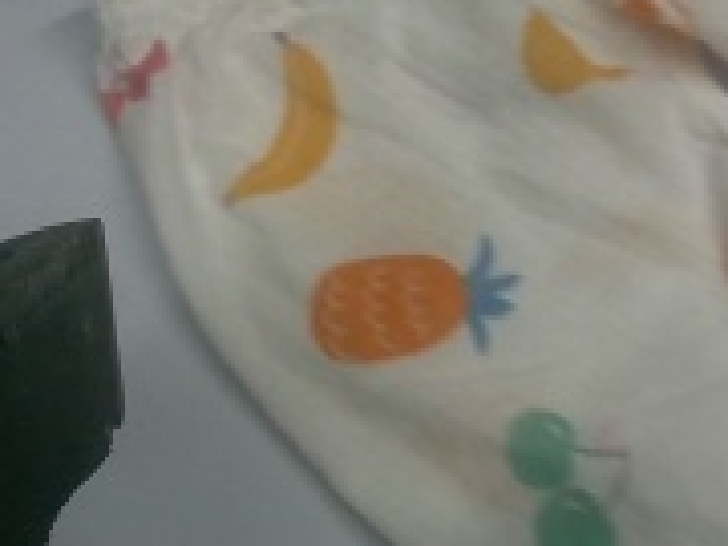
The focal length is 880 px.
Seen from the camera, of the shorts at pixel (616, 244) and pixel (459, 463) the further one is the shorts at pixel (616, 244).
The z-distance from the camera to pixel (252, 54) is 20.3 centimetres.
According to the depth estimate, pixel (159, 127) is 19.3 centimetres from the camera.
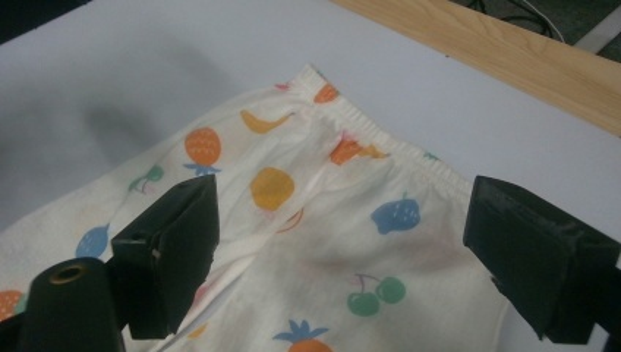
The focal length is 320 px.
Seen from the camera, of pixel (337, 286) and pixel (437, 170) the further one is pixel (437, 170).
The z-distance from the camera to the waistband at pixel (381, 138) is 22.1 centimetres.
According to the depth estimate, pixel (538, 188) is 18.9 centimetres from the camera.
